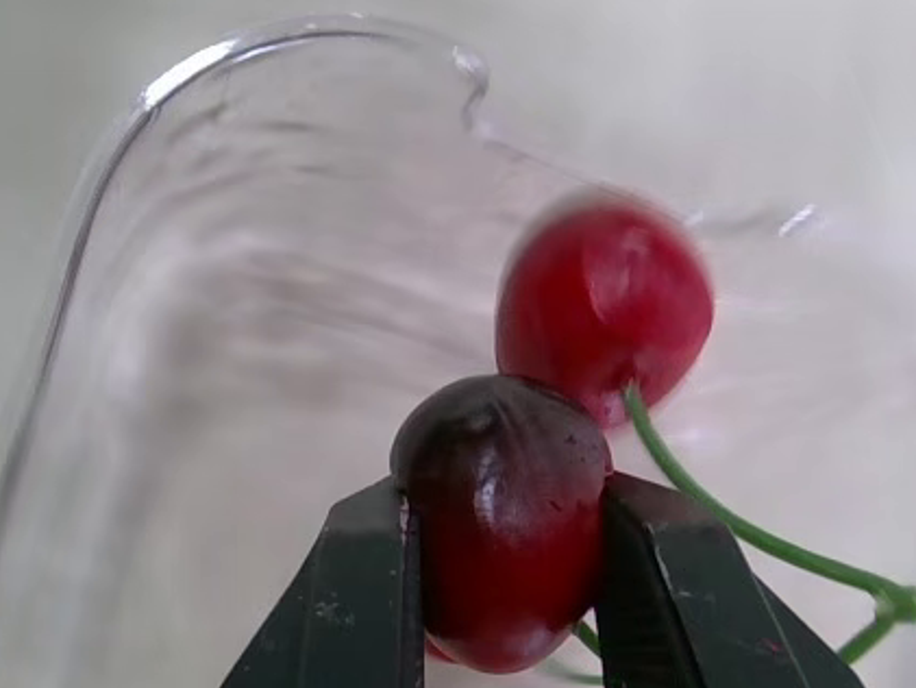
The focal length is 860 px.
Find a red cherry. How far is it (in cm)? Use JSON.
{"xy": [605, 303], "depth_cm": 10.6}
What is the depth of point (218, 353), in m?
0.182
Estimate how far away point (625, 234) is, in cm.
11.5
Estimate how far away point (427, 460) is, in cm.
8.8
